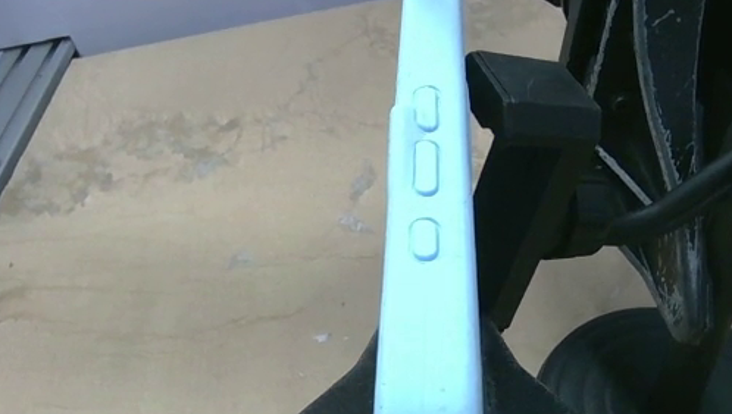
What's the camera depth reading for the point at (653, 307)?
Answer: 28 cm
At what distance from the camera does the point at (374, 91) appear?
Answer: 51 cm
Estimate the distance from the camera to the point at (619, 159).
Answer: 21 cm
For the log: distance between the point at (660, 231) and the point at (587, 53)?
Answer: 7 cm
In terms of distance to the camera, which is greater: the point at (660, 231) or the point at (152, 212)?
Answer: the point at (152, 212)
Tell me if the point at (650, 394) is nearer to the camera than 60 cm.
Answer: yes
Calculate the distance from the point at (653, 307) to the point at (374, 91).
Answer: 29 cm
